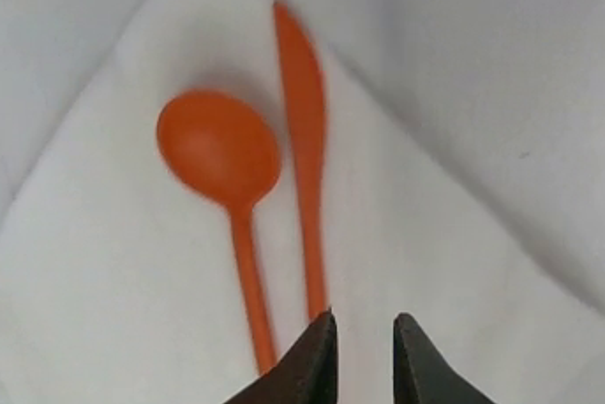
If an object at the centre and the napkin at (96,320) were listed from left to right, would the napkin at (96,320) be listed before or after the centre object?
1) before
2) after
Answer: 1) before
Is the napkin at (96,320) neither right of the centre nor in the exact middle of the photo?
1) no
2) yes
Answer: 2) yes
